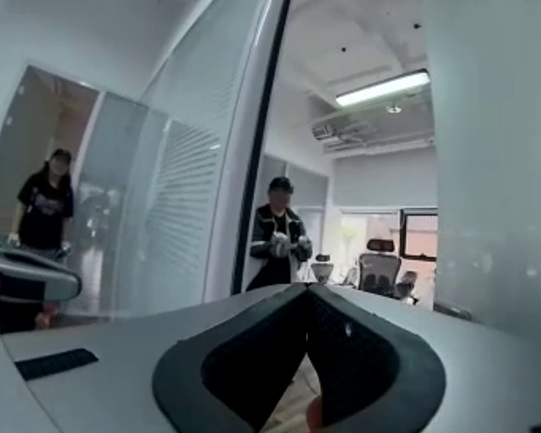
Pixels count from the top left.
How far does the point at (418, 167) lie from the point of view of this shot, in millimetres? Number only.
3542

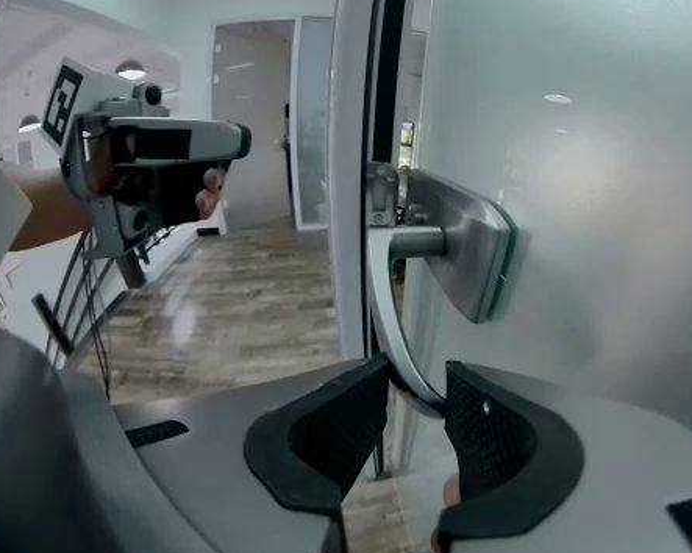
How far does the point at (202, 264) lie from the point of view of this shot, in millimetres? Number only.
2246

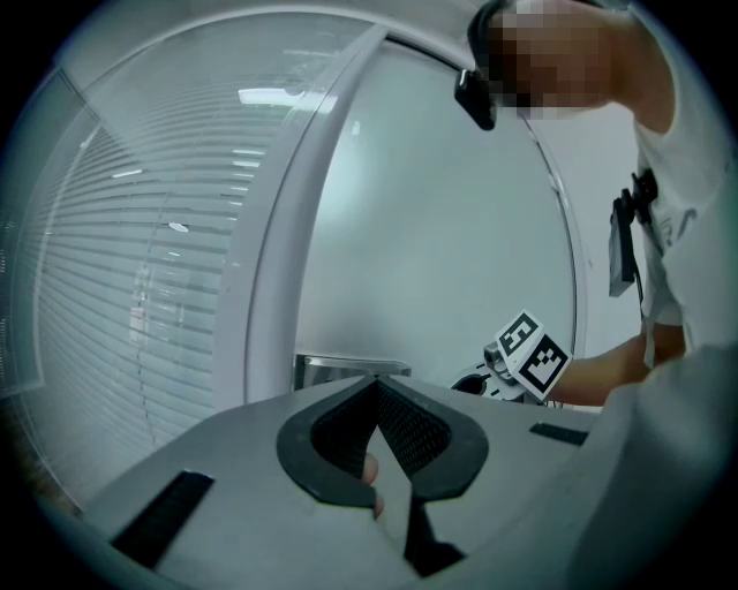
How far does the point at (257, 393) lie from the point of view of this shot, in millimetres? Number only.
143

